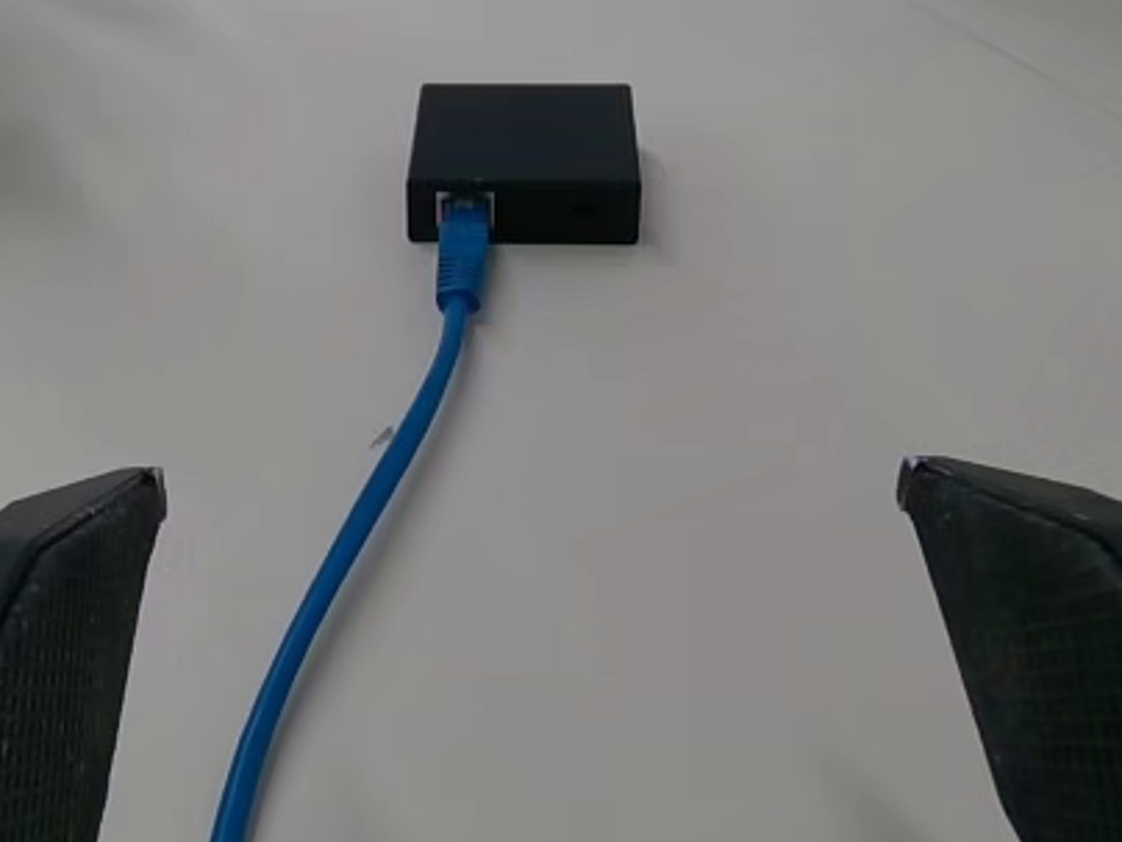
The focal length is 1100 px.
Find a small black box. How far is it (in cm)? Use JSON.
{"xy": [545, 151], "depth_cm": 26.0}
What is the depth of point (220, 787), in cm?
17.0
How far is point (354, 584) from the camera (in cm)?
19.6
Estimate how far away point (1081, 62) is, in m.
0.317
